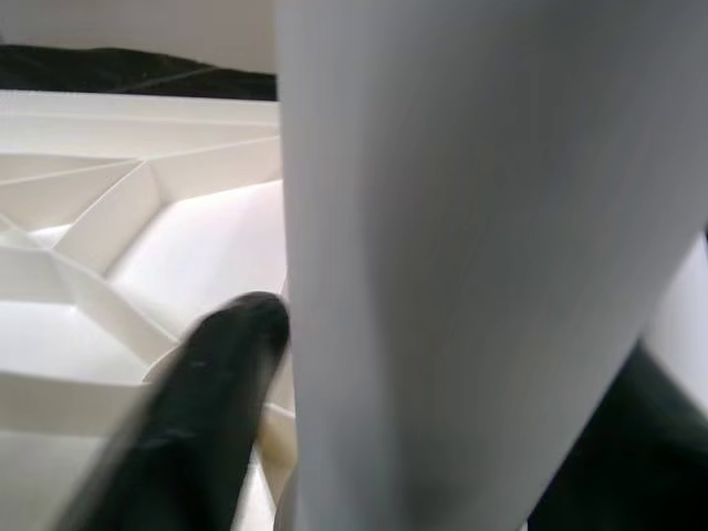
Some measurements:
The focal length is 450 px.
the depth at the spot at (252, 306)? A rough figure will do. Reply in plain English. Around 3 in.
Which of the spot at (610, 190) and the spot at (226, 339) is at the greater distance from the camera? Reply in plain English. the spot at (226, 339)
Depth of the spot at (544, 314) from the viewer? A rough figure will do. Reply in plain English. Looks like 2 in.
